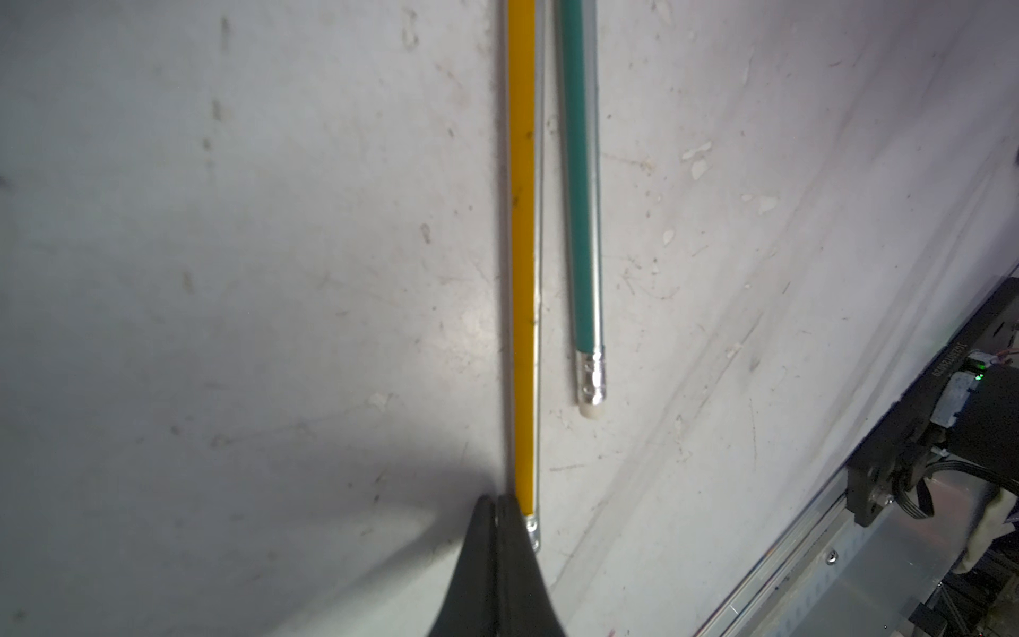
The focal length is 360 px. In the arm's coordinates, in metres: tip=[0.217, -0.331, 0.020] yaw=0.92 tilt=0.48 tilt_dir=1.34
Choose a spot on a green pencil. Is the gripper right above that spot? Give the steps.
Green pencil: pixel (584, 221)
Going straight down, the gripper lands at: (502, 516)
Offset right in the image ≈ 0.020 m
Offset up in the image ≈ 0.072 m
Image right, in the arm's axes = (cos(yaw), sin(yaw)) = (cos(0.92), sin(0.92)) = (0.606, 0.796)
Image up, in the arm's axes = (-sin(yaw), cos(yaw)) = (-0.796, 0.606)
Move = offset right × image right + offset up × image up = 0.020 × (0.606, 0.796) + 0.072 × (-0.796, 0.606) = (-0.045, 0.060) m
New position = tip + move = (0.217, -0.331) + (-0.045, 0.060) = (0.172, -0.271) m
Distance to move = √((-0.045)² + 0.060²) = 0.075 m
Lined up (within 0.02 m)? 0.075 ≥ 0.02, so no
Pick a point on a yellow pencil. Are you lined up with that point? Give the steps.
Yellow pencil: pixel (521, 276)
Going straight down, the gripper lands at: (502, 516)
Offset right in the image ≈ 0.005 m
Offset up in the image ≈ 0.060 m
Image right, in the arm's axes = (cos(yaw), sin(yaw)) = (cos(0.92), sin(0.92)) = (0.606, 0.796)
Image up, in the arm's axes = (-sin(yaw), cos(yaw)) = (-0.796, 0.606)
Move = offset right × image right + offset up × image up = 0.005 × (0.606, 0.796) + 0.060 × (-0.796, 0.606) = (-0.045, 0.040) m
New position = tip + move = (0.217, -0.331) + (-0.045, 0.040) = (0.172, -0.291) m
Distance to move = √((-0.045)² + 0.040²) = 0.060 m
Lined up (within 0.02 m)? 0.060 ≥ 0.02, so no
